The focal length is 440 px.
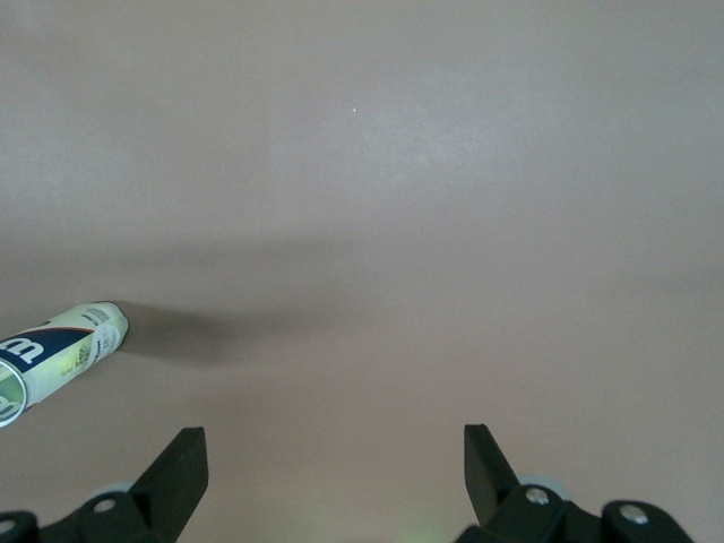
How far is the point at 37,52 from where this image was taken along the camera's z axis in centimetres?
53.7

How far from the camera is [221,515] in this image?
0.672 meters

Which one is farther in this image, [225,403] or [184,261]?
[225,403]

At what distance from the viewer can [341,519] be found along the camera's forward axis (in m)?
0.680

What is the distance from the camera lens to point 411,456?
66.1 centimetres

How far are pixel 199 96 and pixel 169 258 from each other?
0.706 ft

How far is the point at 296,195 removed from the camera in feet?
1.903

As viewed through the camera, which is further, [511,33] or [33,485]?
[33,485]

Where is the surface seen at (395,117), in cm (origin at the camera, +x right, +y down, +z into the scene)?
(4.0, -20.2, 56.4)

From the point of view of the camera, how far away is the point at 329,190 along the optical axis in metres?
0.580

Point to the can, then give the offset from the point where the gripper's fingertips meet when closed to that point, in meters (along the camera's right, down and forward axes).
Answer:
(51, 353), offset (-0.320, 0.025, 0.294)

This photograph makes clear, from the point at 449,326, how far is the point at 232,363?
31.4 centimetres

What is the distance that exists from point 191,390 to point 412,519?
0.395 meters

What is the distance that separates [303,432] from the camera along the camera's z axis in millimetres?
648

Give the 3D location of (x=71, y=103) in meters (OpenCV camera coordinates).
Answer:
(-0.371, -0.215, 0.549)

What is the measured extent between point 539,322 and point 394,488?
334 millimetres

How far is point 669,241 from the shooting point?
606mm
